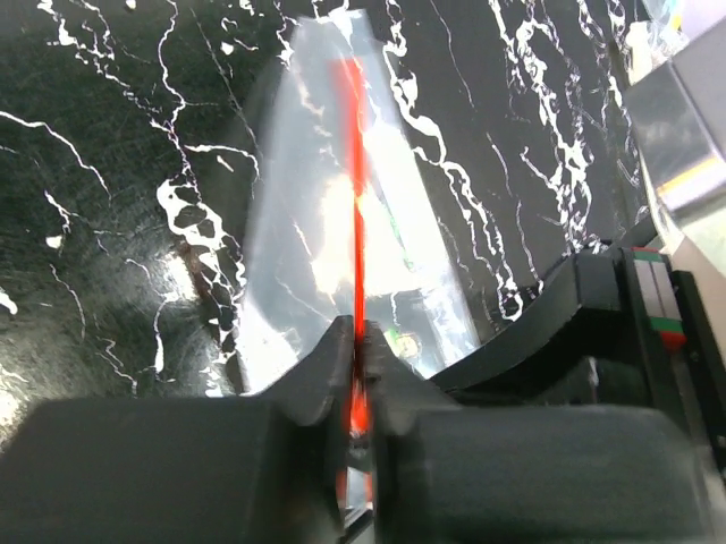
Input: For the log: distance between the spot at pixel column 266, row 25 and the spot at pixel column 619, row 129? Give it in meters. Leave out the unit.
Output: 0.351
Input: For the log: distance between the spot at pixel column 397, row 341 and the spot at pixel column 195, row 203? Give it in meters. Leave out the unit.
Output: 0.153
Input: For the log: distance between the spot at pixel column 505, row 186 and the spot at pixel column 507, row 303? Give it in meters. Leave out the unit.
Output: 0.093
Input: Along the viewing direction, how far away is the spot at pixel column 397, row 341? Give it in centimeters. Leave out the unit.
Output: 29.7
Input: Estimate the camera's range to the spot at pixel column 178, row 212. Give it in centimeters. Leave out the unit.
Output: 23.2
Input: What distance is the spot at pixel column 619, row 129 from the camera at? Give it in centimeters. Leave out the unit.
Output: 42.7
